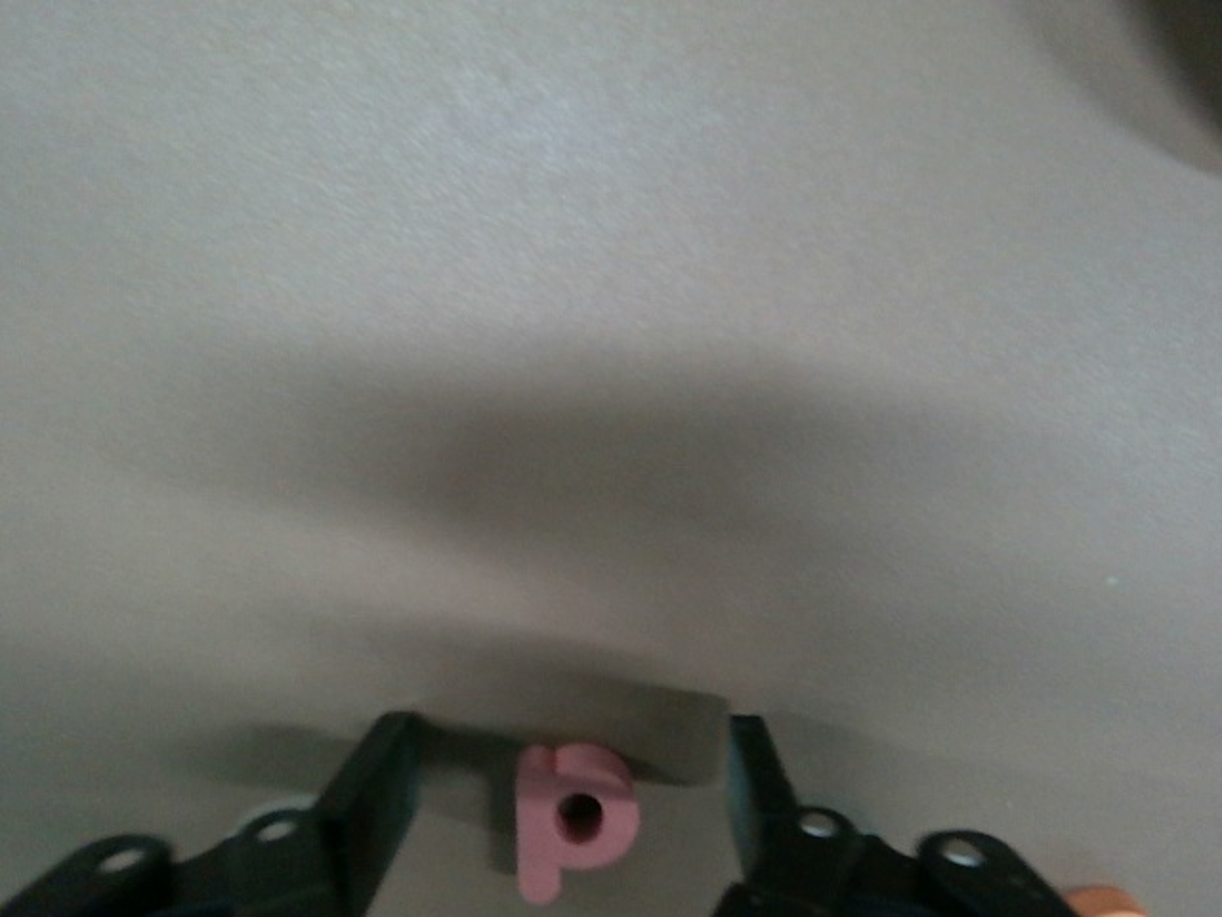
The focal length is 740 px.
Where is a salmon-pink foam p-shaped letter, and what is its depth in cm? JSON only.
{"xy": [579, 812], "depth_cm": 15.9}
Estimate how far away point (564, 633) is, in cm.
14.9
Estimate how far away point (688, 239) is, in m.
0.134
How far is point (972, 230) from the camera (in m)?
0.136
